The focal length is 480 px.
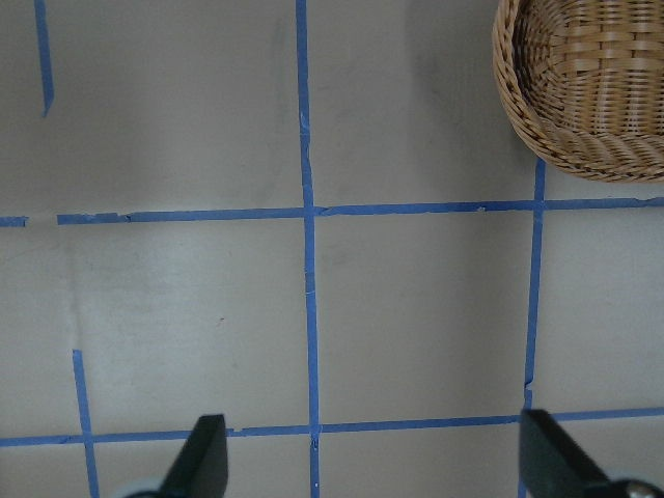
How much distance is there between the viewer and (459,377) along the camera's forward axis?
1.721ft

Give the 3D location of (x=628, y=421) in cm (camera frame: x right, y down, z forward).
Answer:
(33.3, 19.6, 54.4)

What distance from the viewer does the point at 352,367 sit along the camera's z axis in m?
0.52

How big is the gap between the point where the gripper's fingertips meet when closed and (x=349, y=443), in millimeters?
405

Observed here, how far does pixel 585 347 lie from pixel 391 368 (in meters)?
0.21

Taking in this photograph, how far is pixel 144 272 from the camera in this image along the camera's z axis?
19.29 inches

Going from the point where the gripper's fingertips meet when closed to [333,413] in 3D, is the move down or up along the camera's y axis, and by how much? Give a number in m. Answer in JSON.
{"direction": "down", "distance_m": 0.122}

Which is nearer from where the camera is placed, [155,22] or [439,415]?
[155,22]

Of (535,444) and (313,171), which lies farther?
(313,171)

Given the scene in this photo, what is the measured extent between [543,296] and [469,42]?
270mm

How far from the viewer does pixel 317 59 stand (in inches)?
18.10

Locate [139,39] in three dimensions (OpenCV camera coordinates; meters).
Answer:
(-0.182, -0.196, 0.450)

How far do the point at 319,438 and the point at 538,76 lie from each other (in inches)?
17.12

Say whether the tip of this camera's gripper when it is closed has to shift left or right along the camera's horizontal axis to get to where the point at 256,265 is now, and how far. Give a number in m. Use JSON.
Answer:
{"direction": "left", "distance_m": 0.091}

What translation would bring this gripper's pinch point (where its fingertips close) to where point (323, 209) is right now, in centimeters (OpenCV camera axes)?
(-2.3, -9.8, 32.5)

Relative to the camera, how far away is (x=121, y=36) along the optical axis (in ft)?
1.47

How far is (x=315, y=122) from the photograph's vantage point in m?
0.47

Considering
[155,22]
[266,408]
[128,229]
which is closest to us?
[155,22]

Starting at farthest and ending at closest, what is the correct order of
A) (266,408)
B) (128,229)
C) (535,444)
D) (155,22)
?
(266,408) > (128,229) > (155,22) > (535,444)

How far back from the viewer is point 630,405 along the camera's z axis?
0.54 metres

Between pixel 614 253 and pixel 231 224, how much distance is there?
0.40 metres

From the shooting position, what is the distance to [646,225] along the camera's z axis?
50.4 cm

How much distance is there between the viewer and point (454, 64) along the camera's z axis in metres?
0.47

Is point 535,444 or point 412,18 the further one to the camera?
point 412,18

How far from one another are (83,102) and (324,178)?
0.788 ft

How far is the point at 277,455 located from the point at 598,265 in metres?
0.40

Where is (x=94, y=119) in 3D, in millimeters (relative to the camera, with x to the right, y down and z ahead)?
(-229, -124, 461)
